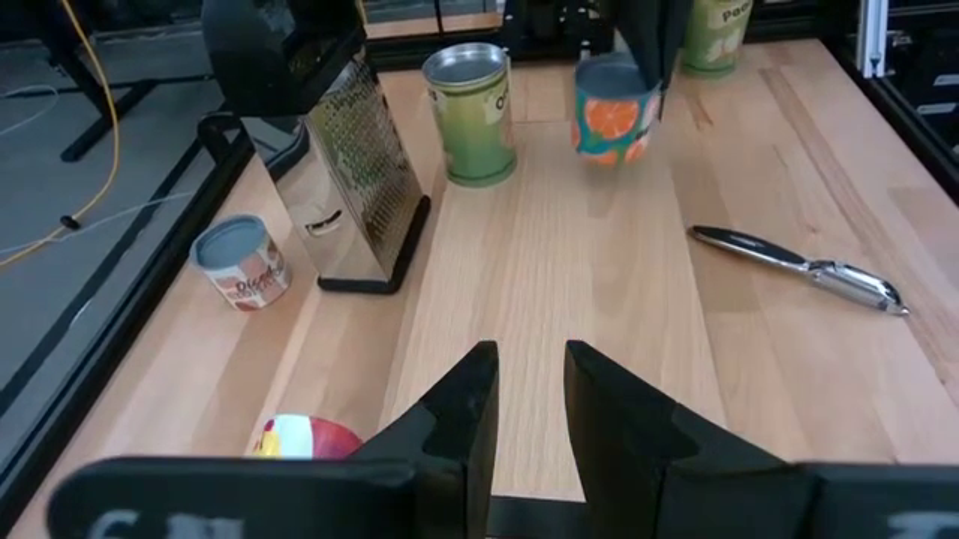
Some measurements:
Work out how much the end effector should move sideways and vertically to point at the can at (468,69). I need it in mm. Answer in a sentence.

The move is 24 millimeters left and 77 millimeters up.

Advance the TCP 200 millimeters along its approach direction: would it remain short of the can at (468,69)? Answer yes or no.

Yes

